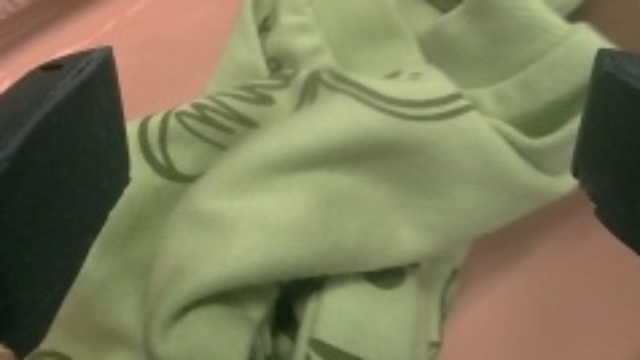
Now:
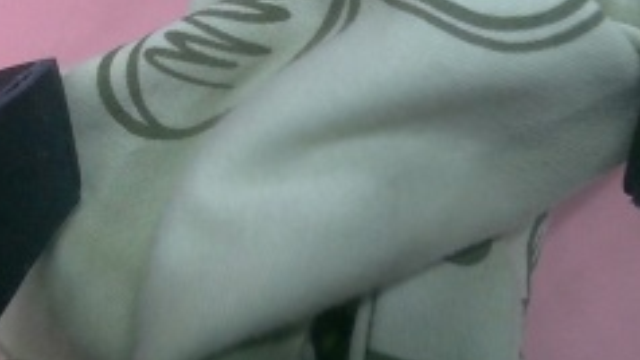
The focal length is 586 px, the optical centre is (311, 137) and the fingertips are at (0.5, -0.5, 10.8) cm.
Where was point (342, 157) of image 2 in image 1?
[295, 183]
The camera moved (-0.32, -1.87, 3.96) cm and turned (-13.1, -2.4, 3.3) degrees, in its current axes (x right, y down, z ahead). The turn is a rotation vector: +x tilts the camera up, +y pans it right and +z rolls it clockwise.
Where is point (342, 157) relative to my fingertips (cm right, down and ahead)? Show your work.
Match in image 1: (295, 183)
Lens distortion: small
Without the rotation = (295, 183) rotated by (13.1, 2.4, -3.3) degrees = (318, 48)
Disparity in y = 48 - 157 = -109 px
Pixels from centre = 48 - 137 = -89 px
Depth = (focal length * move down - pixels from centre * move ahead) / disparity = (586 * (-1.87) - (-89) * 3.96) / (-109) = (-1095.82 - (-352.44)) / (-109) = -743.38 / (-109) = 6.8 cm
Right of the camera = (x - centre x) * depth / focal length = (342 - 311) * 6.8 / 586 = 0.4 cm
Down from the camera = (y - centre y) * depth / focal length = (157 - 137) * 6.8 / 586 = 0.2 cm
Offset = (right, down, depth) - fingertips = (0.4, 0.2, 6.8) - (0.5, -0.5, 10.8) = (-0.1, 0.7, -4.0) cm
If I closed now, would that point be between the fingertips? maybe
